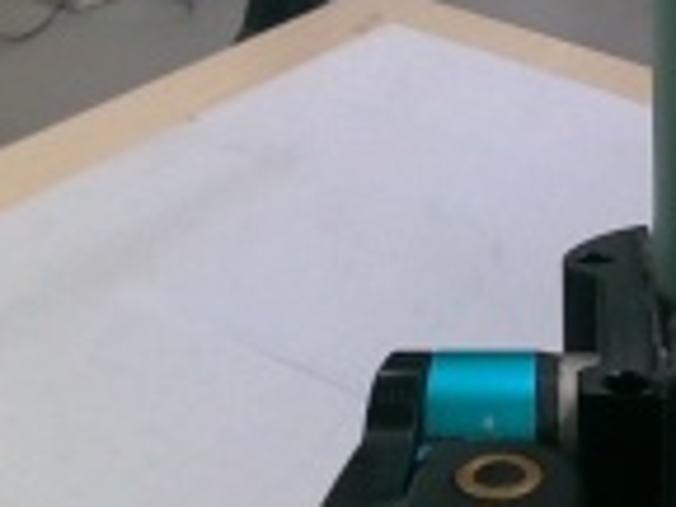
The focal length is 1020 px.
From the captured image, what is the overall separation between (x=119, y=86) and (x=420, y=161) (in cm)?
158.6

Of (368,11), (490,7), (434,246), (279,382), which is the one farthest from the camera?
(490,7)

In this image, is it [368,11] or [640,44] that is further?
[640,44]

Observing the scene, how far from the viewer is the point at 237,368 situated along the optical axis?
1.372 ft

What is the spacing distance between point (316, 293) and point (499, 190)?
132 millimetres

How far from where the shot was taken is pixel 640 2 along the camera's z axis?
2.626 m

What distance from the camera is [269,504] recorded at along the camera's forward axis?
0.360 metres

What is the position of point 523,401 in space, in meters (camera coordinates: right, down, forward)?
(0.015, 0.012, 0.082)

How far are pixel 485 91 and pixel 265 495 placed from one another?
0.349 metres

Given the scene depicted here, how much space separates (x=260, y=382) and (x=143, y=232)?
0.119 m

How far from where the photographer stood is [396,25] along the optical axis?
71.7 cm

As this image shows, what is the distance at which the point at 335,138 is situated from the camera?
577 mm

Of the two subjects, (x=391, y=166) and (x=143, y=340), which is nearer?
(x=143, y=340)

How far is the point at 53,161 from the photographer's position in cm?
55.0

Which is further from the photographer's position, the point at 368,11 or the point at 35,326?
the point at 368,11

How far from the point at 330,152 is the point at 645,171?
0.175 m

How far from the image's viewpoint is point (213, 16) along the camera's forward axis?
2.376 meters

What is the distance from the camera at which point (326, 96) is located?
2.038 feet

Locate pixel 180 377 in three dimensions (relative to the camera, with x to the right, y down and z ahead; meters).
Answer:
(-0.057, 0.048, 0.414)

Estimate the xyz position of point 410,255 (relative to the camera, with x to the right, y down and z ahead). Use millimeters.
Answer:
(35, 1, 483)

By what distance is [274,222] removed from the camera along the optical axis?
0.507 meters

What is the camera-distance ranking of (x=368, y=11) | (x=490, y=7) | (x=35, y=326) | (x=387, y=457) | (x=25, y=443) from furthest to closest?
(x=490, y=7), (x=368, y=11), (x=35, y=326), (x=25, y=443), (x=387, y=457)

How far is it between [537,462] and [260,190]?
466 millimetres
